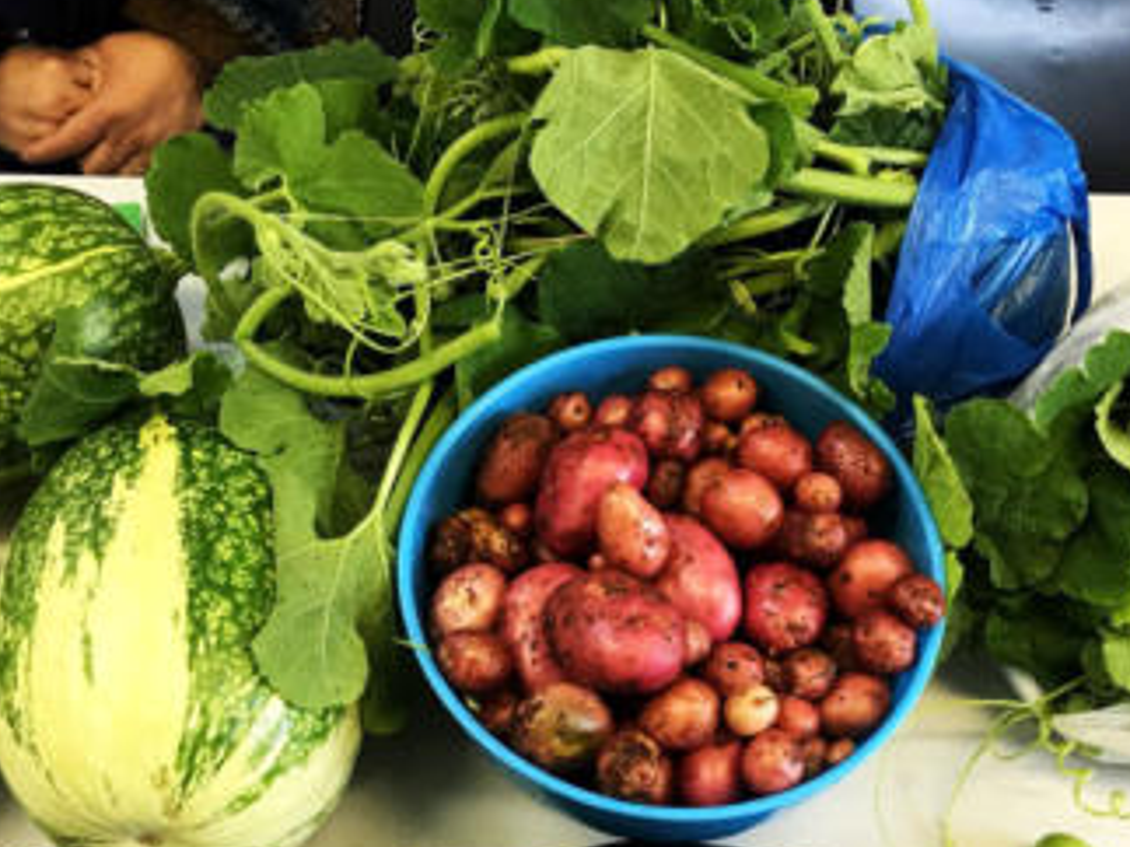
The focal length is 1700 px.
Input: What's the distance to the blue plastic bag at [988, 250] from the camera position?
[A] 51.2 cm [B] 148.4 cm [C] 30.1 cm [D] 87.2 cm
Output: [D] 87.2 cm
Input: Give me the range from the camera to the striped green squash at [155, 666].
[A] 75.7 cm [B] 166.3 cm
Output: [A] 75.7 cm
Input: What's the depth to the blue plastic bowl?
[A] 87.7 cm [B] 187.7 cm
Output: [A] 87.7 cm
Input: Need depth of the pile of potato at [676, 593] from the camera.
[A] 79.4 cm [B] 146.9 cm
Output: [A] 79.4 cm
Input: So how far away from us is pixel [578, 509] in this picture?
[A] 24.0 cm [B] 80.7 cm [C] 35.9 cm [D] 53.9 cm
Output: [B] 80.7 cm
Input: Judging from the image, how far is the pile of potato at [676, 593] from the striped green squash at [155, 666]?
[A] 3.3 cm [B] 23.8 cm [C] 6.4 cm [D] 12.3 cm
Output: [B] 23.8 cm
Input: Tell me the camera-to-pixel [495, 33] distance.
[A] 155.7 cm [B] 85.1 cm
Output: [B] 85.1 cm
